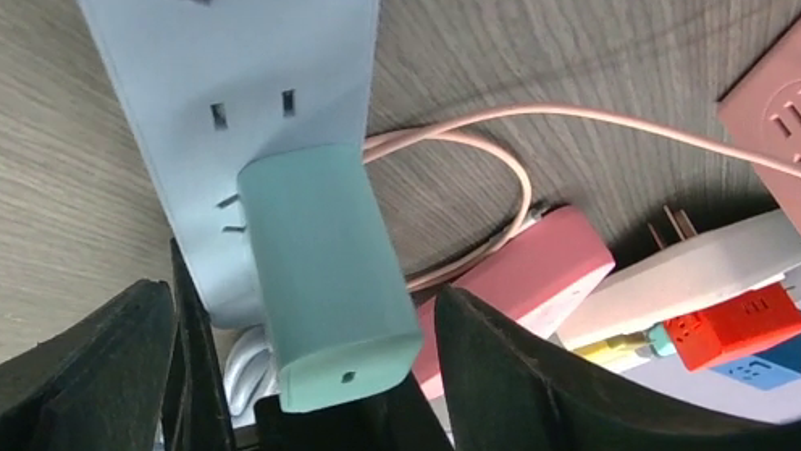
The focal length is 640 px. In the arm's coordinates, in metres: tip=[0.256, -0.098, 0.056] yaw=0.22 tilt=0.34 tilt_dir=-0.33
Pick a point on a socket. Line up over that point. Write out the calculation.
Socket: pixel (775, 113)
Going straight down, the gripper lands at: (254, 141)
Gap right in the image ≈ 0.164 m
Gap up in the image ≈ -0.017 m (measured in the arm's xy plane; from this camera angle, the point appears above the landing spot)
Image right, in the arm's axes = (cos(yaw), sin(yaw)) = (cos(0.22), sin(0.22)) = (0.976, 0.218)
Image up, in the arm's axes = (-sin(yaw), cos(yaw)) = (-0.218, 0.976)
Move = gap right · image right + gap up · image up = 0.164 · (0.976, 0.218) + (-0.017) · (-0.218, 0.976) = (0.164, 0.019) m
Target = tip + move = (0.256, -0.098) + (0.164, 0.019) = (0.420, -0.079) m
Length of the move = √(0.164² + 0.019²) = 0.165 m
Already lined up (within 0.02 m)? 0.165 ≥ 0.02, so no
